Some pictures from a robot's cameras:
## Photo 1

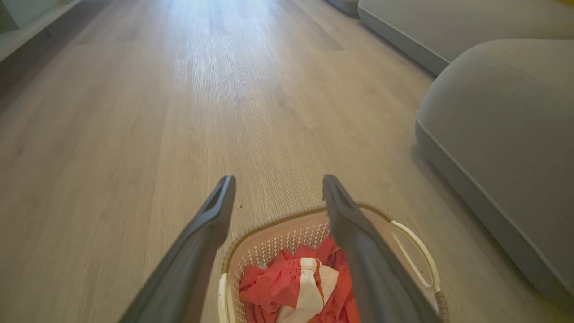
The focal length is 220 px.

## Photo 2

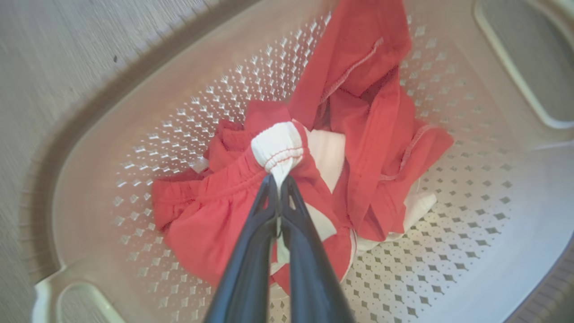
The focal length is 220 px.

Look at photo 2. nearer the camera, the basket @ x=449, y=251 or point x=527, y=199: Point x=527, y=199
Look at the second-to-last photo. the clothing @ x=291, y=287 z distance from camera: 30 cm
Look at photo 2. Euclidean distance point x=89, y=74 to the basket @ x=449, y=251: 43 cm
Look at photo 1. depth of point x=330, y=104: 88 cm
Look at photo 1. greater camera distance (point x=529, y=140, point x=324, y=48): Point x=324, y=48
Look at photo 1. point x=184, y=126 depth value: 75 cm
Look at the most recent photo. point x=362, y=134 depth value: 17 cm
